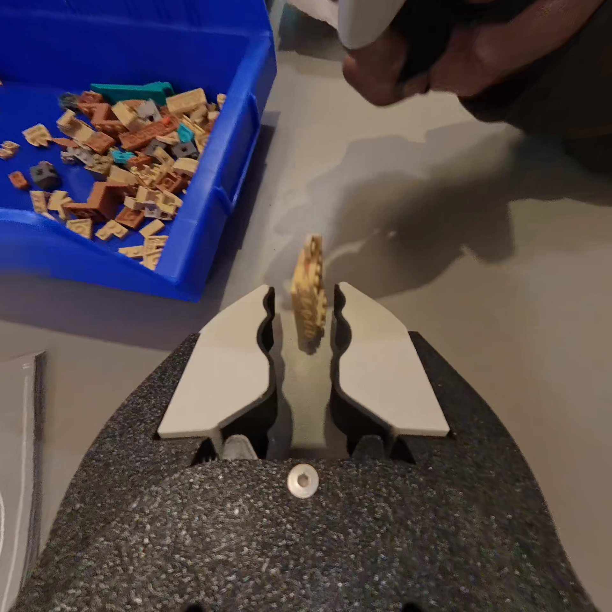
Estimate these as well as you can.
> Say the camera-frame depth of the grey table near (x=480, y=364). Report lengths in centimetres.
15.7 cm, roughly.
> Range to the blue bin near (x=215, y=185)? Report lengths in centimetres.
14.4 cm, roughly.
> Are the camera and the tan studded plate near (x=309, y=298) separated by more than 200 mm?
No
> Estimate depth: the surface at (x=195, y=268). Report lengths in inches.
The surface at (x=195, y=268) sits about 5.4 in away.
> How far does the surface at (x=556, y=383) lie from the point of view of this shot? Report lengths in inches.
Looks like 6.0 in.
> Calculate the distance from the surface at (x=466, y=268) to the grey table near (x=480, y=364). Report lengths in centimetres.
~6.5 cm
